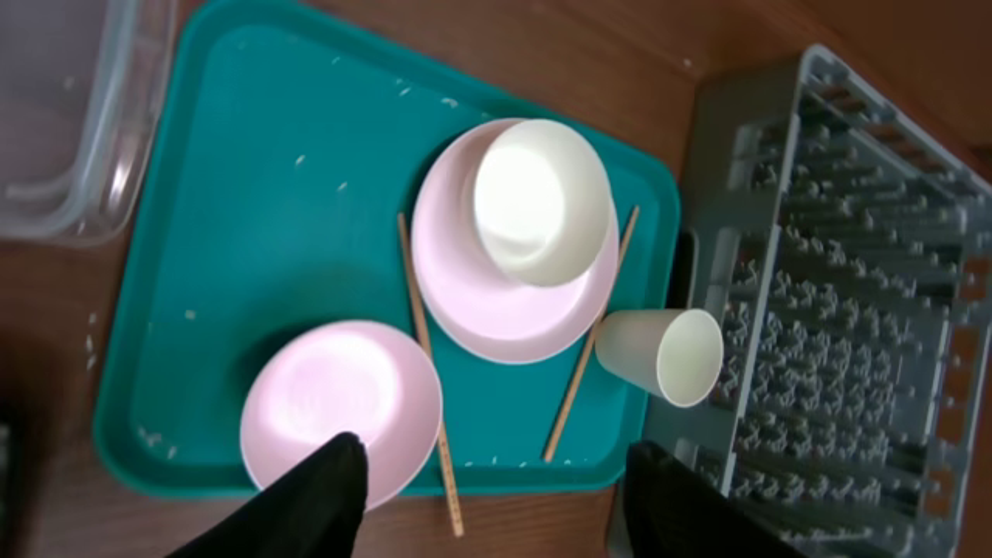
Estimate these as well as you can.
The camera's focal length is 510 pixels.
**Holding the small white cup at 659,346 in place, would the gripper need a rightward shift to come in line with it?**
Yes.

**Does going left move the gripper toward the white bowl at 543,200?**
No.

**Keeping the small white cup where it is, which way must the teal tray at 315,115 be moved to reach it, right or left?**
Right.

**If someone slid the teal tray at 315,115 over to the white bowl at 543,200, would it travel up or down in the frame?**
Down.

**Picture the gripper moving 17 cm forward the way it points: would its fingertips end up past the white bowl at 543,200?**
No.

**Is advancing the gripper 60 cm enough to take its fingertips past the teal tray at 315,115?**
Yes.

